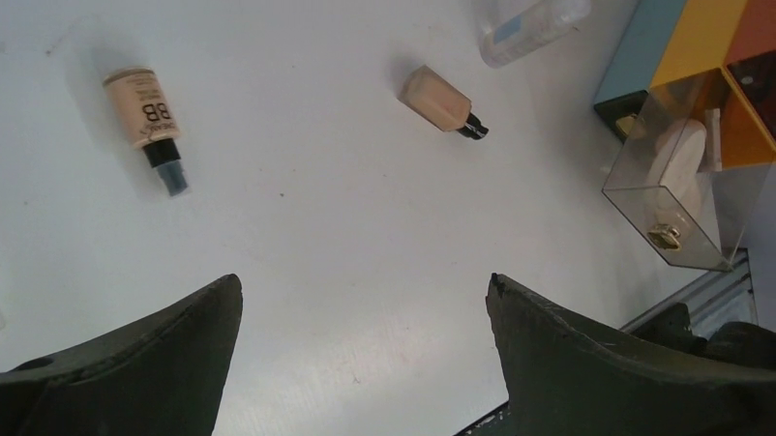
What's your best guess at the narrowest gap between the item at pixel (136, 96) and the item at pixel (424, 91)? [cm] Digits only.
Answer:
20.8
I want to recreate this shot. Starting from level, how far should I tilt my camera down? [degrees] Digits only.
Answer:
62
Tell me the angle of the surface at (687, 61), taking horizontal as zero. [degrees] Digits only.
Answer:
90
